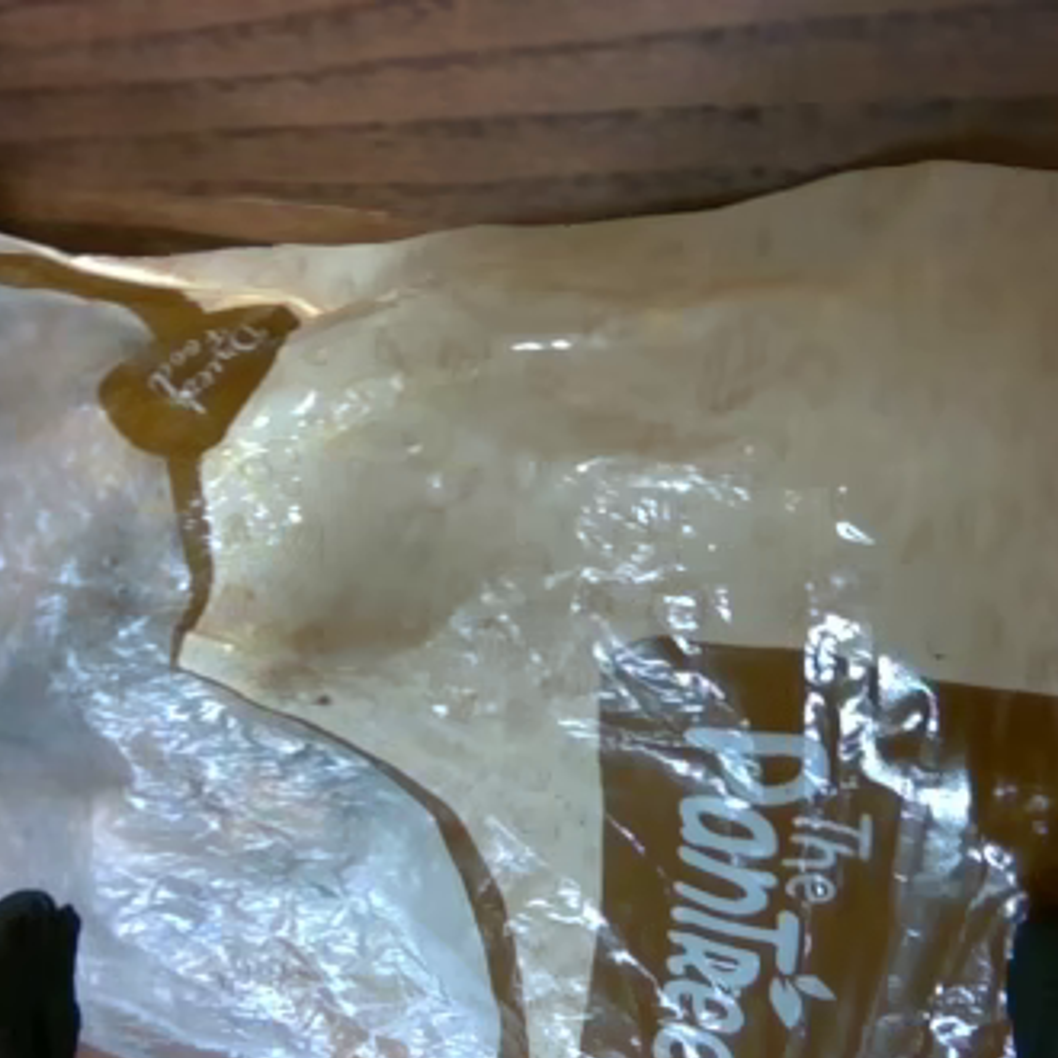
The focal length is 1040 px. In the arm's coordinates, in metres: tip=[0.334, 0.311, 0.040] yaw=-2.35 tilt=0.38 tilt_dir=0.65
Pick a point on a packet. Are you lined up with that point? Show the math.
Packet: at (540, 623)
Going straight down, the gripper lands at: (639, 830)
Gap right in the picture ≈ -0.012 m
Gap up in the picture ≈ 0.022 m
Picture right, in the arm's axes = (cos(yaw), sin(yaw)) = (cos(-2.35), sin(-2.35)) = (-0.703, -0.711)
Picture up, in the arm's axes = (-sin(yaw), cos(yaw)) = (0.711, -0.703)
Move = gap right × picture right + gap up × picture up = -0.012 × (-0.703, -0.711) + 0.022 × (0.711, -0.703) = (0.024, -0.007) m
New position = tip + move = (0.334, 0.311) + (0.024, -0.007) = (0.358, 0.304) m
Length of the move = √(0.024² + (-0.007)²) = 0.025 m
Lined up (within 0.02 m)? 0.025 ≥ 0.02, so no
